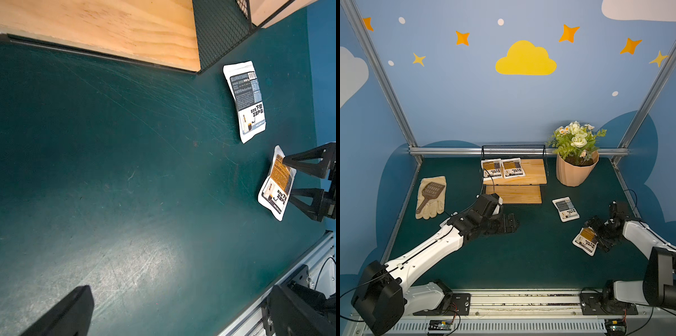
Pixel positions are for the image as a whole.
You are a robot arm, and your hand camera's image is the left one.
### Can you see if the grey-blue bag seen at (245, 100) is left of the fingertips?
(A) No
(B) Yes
A

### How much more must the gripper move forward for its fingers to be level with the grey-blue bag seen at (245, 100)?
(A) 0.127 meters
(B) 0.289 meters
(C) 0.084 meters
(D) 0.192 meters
B

